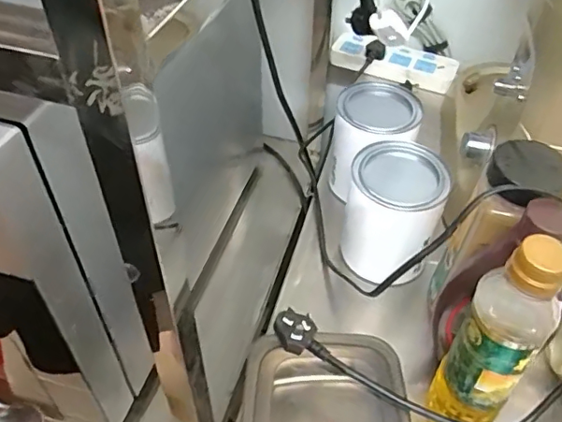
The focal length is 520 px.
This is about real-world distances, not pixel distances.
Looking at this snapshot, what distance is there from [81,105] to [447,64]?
0.685 metres

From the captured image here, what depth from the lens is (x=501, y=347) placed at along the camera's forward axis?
347mm

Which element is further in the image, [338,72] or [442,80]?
[338,72]

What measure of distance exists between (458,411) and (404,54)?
603 millimetres

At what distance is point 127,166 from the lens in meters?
0.301

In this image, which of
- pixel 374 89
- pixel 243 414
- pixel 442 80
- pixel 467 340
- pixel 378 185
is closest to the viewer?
pixel 467 340

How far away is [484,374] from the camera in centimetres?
37.5

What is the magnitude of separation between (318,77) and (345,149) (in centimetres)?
55.7

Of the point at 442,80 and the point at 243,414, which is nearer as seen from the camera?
the point at 243,414

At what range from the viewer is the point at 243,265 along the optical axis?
2.888 feet

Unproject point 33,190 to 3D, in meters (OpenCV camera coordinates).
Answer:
(-0.177, -0.016, 0.396)

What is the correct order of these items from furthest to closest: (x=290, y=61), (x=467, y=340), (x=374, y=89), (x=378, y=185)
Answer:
(x=290, y=61), (x=374, y=89), (x=378, y=185), (x=467, y=340)

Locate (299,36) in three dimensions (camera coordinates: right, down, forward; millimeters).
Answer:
(33, -298, 881)

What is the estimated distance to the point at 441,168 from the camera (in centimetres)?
51.9

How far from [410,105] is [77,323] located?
0.410 m

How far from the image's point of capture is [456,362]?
0.397 meters

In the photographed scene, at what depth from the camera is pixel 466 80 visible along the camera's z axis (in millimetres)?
766

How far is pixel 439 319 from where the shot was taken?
47.2 centimetres

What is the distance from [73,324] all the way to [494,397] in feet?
1.177

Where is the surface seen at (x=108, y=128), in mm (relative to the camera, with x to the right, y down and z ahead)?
(-90, -44, 282)

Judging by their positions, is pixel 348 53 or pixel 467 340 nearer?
pixel 467 340

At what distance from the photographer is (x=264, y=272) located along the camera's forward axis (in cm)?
85.2

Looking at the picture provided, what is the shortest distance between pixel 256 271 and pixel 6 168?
520mm
